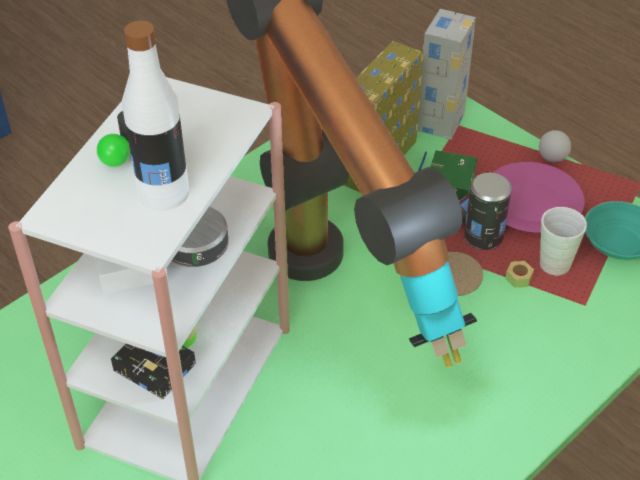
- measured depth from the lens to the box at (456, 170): 1.93 metres.
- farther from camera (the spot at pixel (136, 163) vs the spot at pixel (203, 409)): The spot at pixel (203, 409).
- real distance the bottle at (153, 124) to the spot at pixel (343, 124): 0.33 metres.
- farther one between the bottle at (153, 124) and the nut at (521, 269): The nut.
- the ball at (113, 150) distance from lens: 1.29 metres.
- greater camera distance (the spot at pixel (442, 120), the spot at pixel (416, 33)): The spot at pixel (416, 33).
